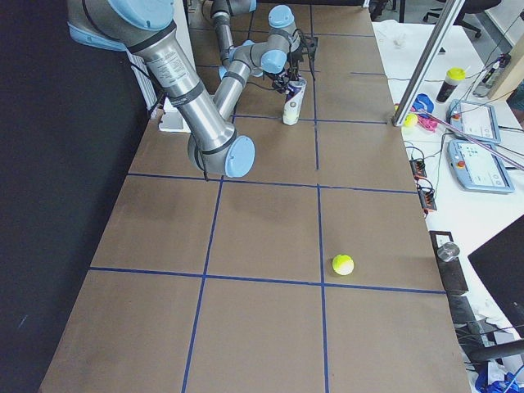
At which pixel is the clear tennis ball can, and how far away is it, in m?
(296, 87), 1.292 m
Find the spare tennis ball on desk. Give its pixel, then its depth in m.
(411, 120), 1.553 m
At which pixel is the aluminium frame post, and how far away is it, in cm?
(444, 27), 104.8 cm
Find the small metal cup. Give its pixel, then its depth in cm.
(449, 251), 108.5 cm
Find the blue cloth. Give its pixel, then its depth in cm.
(422, 101), 168.7 cm
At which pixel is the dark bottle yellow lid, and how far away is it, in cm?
(454, 75), 156.1 cm
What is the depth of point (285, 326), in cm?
93.2
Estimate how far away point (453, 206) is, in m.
1.30
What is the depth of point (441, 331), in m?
0.93
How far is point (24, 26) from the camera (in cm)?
75.5
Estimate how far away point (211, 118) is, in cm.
75.6
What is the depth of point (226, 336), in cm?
91.6
